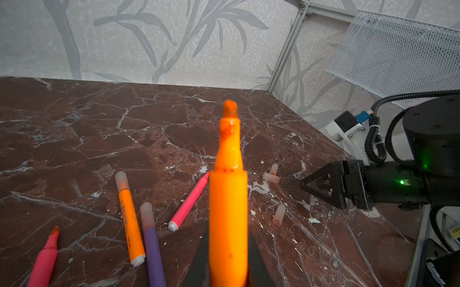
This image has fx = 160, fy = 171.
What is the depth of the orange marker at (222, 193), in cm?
5.9
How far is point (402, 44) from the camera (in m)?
0.487
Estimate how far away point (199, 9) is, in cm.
52.0
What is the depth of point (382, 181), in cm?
22.9
